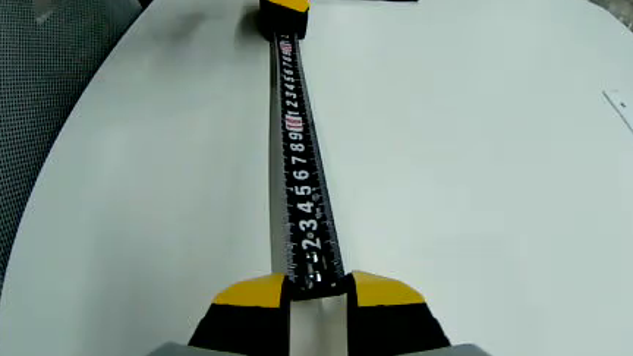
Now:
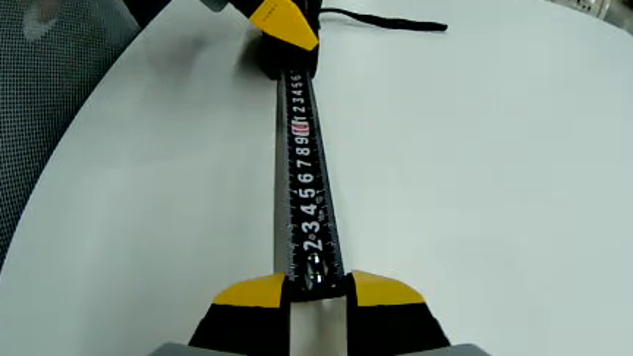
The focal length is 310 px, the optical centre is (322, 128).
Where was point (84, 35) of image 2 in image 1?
[90, 16]
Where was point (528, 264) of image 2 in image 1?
[503, 185]
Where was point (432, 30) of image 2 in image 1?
[410, 1]
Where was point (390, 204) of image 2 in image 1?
[377, 134]
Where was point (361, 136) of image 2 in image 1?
[349, 84]
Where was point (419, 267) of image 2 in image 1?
[405, 182]
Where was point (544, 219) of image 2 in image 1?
[516, 150]
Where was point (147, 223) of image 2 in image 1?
[165, 160]
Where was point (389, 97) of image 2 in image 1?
[372, 54]
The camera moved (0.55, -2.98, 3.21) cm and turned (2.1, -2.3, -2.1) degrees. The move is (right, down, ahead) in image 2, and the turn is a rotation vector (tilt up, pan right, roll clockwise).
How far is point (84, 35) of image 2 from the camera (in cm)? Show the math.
Same point in image 1: (90, 16)
Lens distortion: too large to triangulate
Depth ≈ 25.8 cm
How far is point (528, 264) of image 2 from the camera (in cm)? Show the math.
Same point in image 1: (503, 185)
Lens distortion: too large to triangulate
Depth ≈ 13.5 cm
